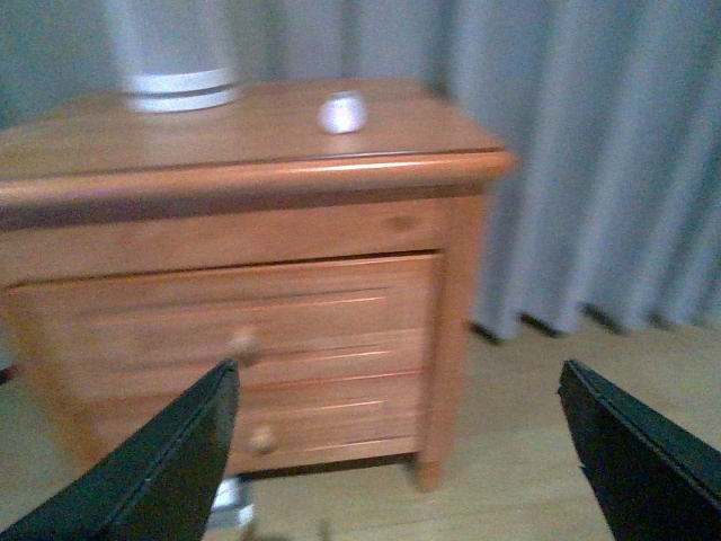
**Question:** Would you say the drawer @ (x=238, y=321) is left or right of the gripper?
Options: right | left
**Answer:** left

**Question:** What's the camera depth reading for the drawer @ (x=238, y=321)?
Options: 0.120 m | 0.285 m | 0.440 m | 0.185 m
**Answer:** 0.440 m

